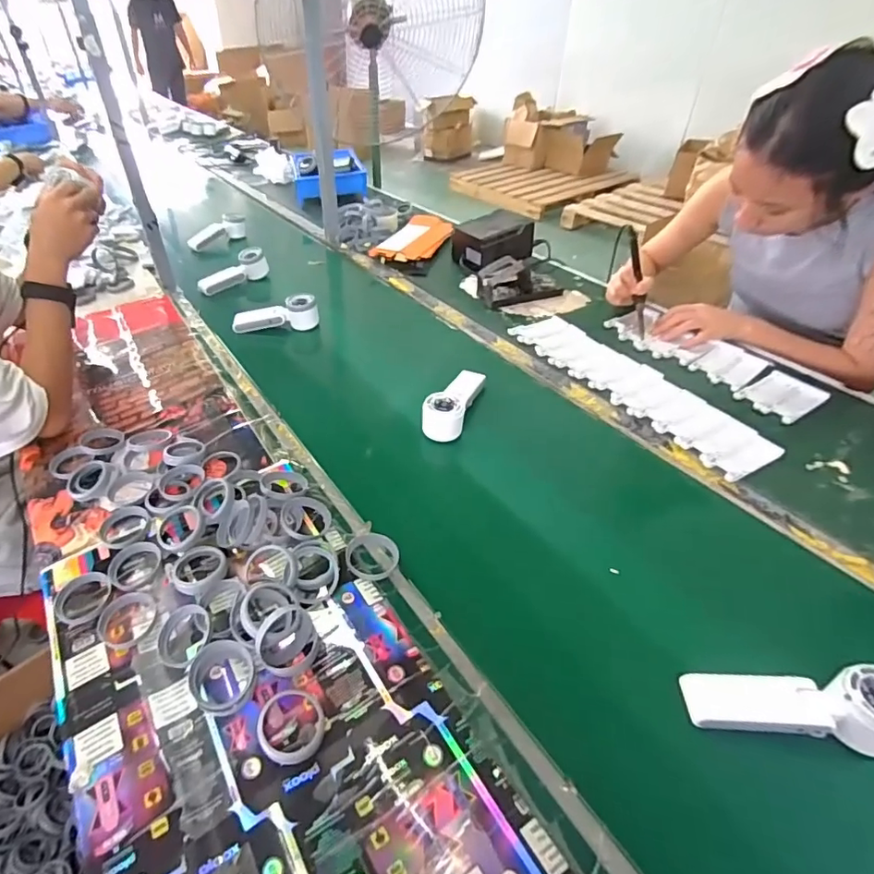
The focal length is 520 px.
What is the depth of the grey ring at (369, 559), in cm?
58.0
